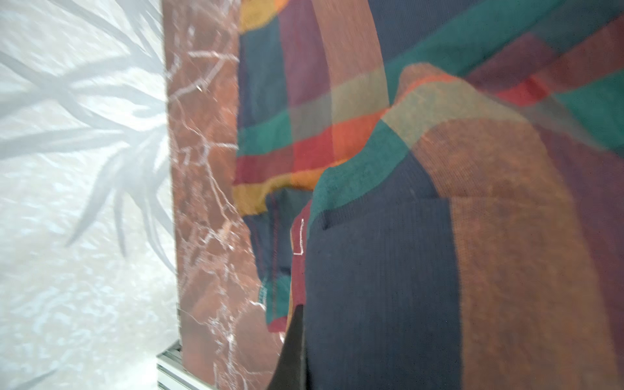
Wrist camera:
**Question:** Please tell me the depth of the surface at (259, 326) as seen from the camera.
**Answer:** 10.6 inches

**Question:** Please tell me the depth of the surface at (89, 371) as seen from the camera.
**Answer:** 13.2 inches

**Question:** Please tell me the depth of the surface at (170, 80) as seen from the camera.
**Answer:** 14.9 inches

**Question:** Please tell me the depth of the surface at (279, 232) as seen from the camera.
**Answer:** 9.1 inches

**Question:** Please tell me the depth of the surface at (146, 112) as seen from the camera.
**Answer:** 17.0 inches

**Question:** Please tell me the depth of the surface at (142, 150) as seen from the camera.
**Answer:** 16.5 inches

